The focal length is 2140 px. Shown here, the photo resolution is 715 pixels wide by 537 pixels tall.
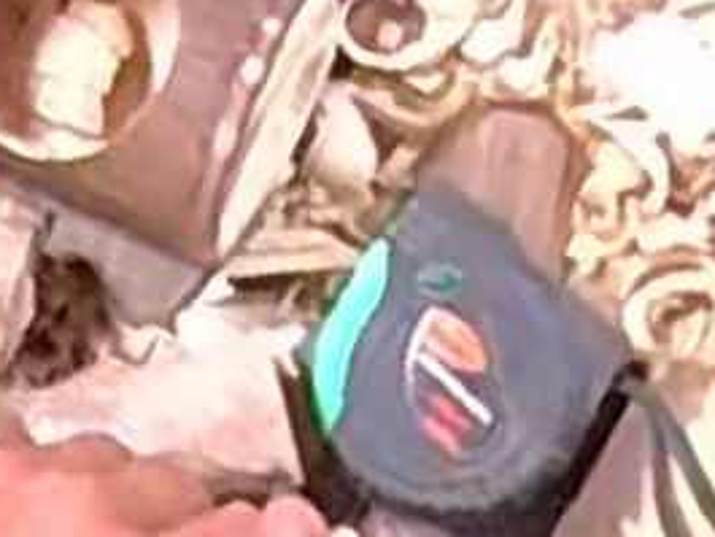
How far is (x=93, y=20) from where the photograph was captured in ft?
1.967

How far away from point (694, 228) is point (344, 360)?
0.115m

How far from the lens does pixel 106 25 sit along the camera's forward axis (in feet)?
1.969

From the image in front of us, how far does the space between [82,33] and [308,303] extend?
0.328 feet

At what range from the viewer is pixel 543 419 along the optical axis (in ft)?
1.886

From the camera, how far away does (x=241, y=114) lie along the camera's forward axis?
21.60 inches

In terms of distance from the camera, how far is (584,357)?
0.576m

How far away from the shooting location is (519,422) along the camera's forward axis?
0.575 m

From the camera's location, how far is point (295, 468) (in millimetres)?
570

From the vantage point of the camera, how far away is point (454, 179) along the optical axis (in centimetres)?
62.3

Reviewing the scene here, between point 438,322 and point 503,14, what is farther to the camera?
point 503,14

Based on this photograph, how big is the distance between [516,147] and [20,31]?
147 mm

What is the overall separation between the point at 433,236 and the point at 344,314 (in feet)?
0.106

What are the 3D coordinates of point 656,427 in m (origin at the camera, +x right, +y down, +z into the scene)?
(0.080, 0.043, 0.578)

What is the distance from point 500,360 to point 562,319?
0.020 metres

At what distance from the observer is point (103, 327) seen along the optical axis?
609 millimetres

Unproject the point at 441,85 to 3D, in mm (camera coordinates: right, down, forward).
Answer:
(25, -54, 634)

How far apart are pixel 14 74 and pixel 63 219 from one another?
46 millimetres

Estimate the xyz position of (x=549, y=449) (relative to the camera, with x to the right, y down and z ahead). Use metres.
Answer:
(0.051, 0.048, 0.574)
